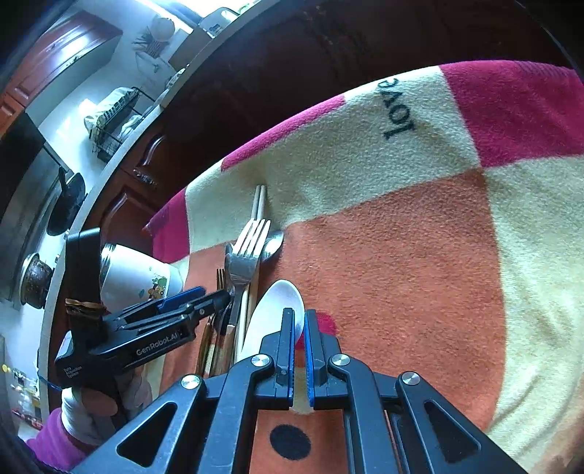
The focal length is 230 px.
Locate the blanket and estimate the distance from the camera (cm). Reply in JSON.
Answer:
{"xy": [401, 255], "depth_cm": 12.6}

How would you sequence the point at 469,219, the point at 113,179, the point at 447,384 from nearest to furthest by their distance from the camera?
the point at 447,384 → the point at 469,219 → the point at 113,179

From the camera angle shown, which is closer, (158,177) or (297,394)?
(297,394)

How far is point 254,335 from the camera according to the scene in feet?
0.50

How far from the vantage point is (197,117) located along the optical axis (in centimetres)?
84.1

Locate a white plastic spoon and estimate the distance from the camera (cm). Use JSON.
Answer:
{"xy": [274, 313], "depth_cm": 14.9}

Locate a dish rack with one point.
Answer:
[112, 120]

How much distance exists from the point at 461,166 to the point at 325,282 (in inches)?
4.82

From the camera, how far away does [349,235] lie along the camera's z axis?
15.5 centimetres

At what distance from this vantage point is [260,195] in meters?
0.21

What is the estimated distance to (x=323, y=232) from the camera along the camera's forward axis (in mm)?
170

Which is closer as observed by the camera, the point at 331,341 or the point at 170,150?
the point at 331,341

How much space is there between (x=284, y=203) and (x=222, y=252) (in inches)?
3.88

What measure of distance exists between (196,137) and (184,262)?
0.97m

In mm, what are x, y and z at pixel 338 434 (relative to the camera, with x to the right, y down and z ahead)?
(26, 104, 101)

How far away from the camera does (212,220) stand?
0.27 meters

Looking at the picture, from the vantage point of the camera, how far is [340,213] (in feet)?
0.54

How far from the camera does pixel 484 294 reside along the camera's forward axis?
0.284 feet

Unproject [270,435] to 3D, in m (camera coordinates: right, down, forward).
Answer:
(-0.016, 0.126, 0.124)

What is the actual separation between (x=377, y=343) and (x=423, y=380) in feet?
0.17
